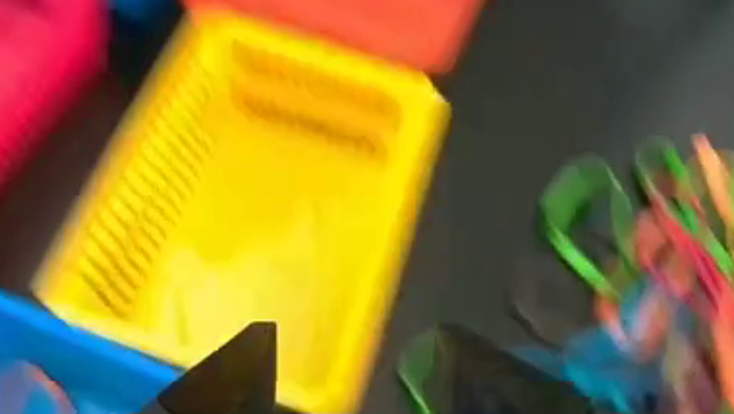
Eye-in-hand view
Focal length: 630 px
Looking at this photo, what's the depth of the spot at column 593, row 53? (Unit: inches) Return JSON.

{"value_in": 15.4}

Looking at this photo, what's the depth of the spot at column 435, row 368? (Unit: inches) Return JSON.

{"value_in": 11.1}

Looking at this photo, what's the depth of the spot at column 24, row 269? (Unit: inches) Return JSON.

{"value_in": 10.6}

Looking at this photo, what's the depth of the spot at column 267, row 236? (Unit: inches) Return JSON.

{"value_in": 11.6}

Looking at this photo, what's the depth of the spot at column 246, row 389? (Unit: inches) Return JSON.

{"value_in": 3.0}

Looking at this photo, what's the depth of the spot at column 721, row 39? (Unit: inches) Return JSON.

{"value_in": 16.4}

